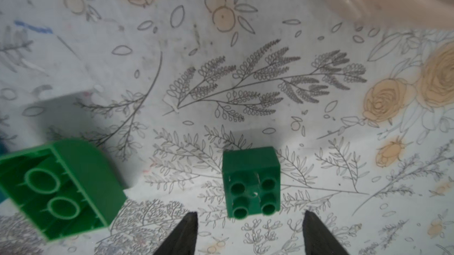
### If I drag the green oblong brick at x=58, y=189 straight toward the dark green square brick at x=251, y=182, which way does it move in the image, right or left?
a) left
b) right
b) right

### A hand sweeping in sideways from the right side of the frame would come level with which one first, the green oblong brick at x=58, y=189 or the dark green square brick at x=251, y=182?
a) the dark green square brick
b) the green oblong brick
a) the dark green square brick

